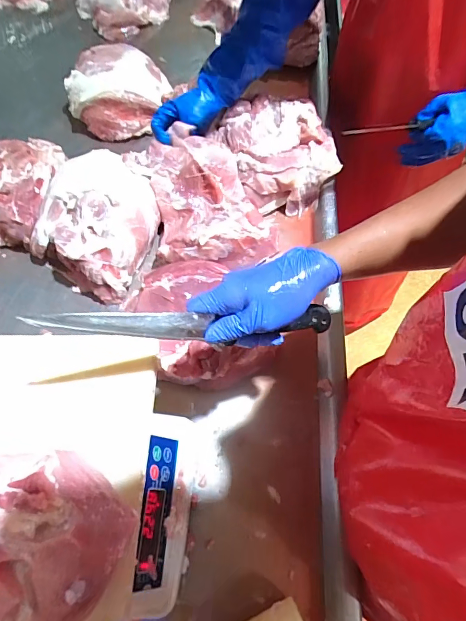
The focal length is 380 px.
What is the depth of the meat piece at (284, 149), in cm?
75.3
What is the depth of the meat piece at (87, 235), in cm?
69.3
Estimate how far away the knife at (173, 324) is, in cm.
38.2
